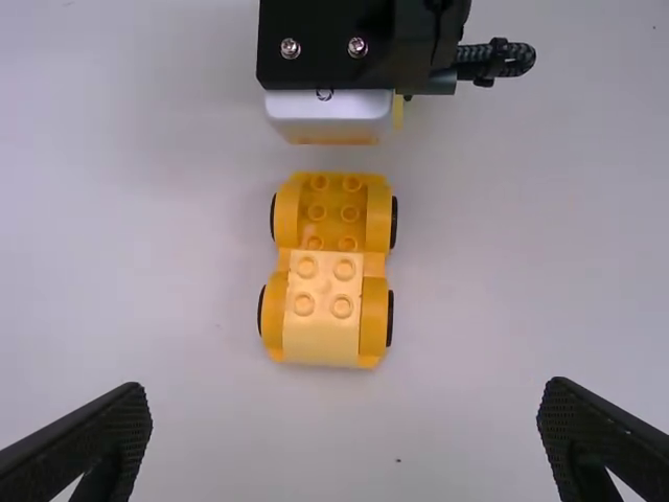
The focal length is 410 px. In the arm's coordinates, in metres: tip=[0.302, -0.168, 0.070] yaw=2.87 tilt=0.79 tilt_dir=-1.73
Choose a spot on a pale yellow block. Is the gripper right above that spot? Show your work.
Pale yellow block: at (324, 295)
Spot straight below the gripper: (370, 399)
Error right in the image ≈ -0.017 m
Error up in the image ≈ 0.041 m
Image right, in the arm's axes = (cos(yaw), sin(yaw)) = (cos(2.87), sin(2.87)) = (-0.963, 0.268)
Image up, in the arm's axes = (-sin(yaw), cos(yaw)) = (-0.268, -0.963)
Move = error right × image right + error up × image up = -0.017 × (-0.963, 0.268) + 0.041 × (-0.268, -0.963) = (0.005, -0.044) m
Target = tip + move = (0.302, -0.168) + (0.005, -0.044) = (0.307, -0.212) m
Length of the move = √(0.005² + (-0.044)²) = 0.044 m
Lined up (within 0.02 m)? 0.044 ≥ 0.02, so no
